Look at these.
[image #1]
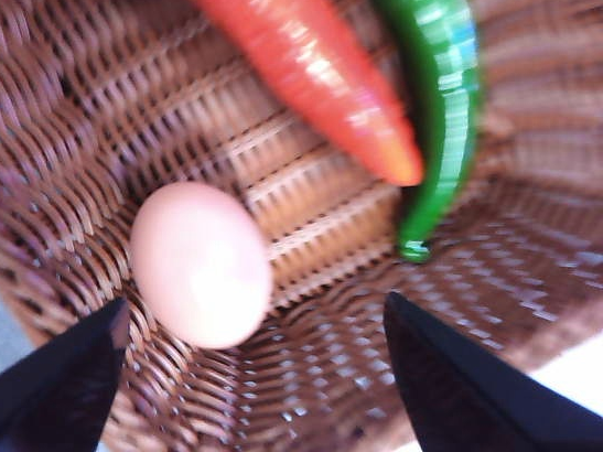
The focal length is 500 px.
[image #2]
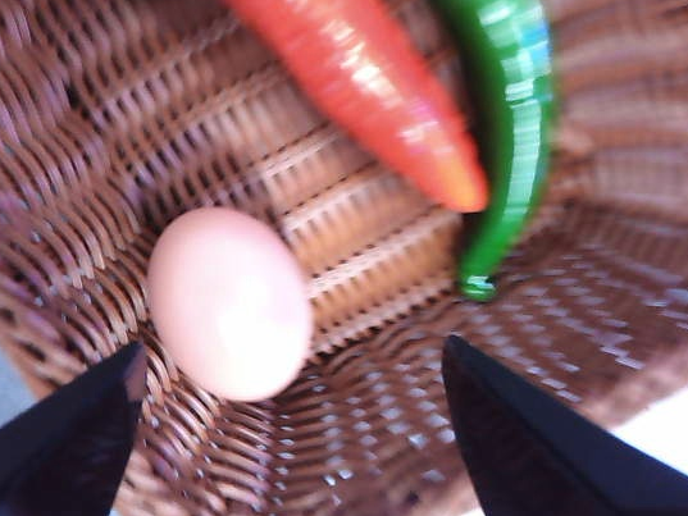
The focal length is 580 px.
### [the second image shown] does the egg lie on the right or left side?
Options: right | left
left

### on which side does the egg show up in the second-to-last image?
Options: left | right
left

